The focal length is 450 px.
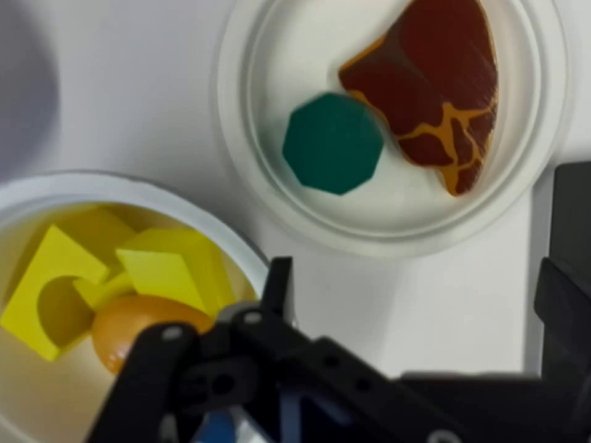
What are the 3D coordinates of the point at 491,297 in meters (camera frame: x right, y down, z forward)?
(0.110, 0.043, 0.245)

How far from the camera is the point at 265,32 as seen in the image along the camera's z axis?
0.198 meters

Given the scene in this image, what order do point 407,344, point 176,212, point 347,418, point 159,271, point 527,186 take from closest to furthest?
point 347,418, point 176,212, point 159,271, point 527,186, point 407,344

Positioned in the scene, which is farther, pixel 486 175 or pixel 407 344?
pixel 407 344

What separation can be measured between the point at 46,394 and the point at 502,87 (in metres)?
0.262

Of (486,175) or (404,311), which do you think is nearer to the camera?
(486,175)

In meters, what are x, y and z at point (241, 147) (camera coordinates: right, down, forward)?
(-0.025, -0.034, 0.211)

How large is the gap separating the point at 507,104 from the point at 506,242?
0.240ft

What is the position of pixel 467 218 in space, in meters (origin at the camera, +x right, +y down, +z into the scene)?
(0.087, -0.002, 0.223)

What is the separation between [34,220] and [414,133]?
170 millimetres

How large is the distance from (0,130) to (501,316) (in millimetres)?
276

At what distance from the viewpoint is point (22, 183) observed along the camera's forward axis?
0.175 meters

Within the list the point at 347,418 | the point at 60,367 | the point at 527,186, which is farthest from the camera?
the point at 60,367

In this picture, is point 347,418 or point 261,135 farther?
point 261,135

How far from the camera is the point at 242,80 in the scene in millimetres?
203

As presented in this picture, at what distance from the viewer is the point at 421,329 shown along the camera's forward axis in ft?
0.832

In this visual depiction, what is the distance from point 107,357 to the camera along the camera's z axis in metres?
0.203

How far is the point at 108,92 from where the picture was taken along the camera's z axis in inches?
8.63

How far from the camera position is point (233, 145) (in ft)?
0.695

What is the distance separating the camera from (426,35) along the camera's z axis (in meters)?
0.192

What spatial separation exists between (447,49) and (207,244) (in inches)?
5.28

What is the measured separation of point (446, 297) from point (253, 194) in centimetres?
12.0

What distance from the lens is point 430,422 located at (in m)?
0.071
